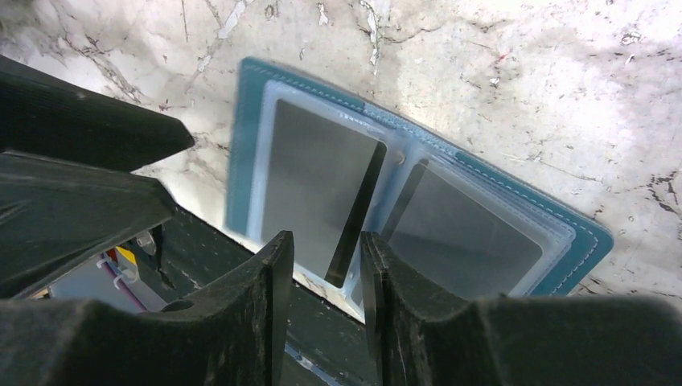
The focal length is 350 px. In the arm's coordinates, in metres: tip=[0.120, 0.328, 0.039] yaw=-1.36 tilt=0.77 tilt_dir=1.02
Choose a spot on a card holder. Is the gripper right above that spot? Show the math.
Card holder: pixel (342, 170)
Where the gripper would land: (359, 217)
Offset right in the image ≈ -0.010 m
Offset up in the image ≈ 0.022 m
Image right, in the arm's axes = (cos(yaw), sin(yaw)) = (cos(-1.36), sin(-1.36)) = (0.209, -0.978)
Image up, in the arm's axes = (-sin(yaw), cos(yaw)) = (0.978, 0.209)
Move = offset right * image right + offset up * image up = -0.010 * (0.209, -0.978) + 0.022 * (0.978, 0.209) = (0.019, 0.014) m
Goal = tip + move = (0.120, 0.328) + (0.019, 0.014) = (0.139, 0.342) m
Distance to move = sqrt(0.019^2 + 0.014^2) = 0.024 m
Lined up (within 0.02 m)? 0.024 >= 0.02, so no
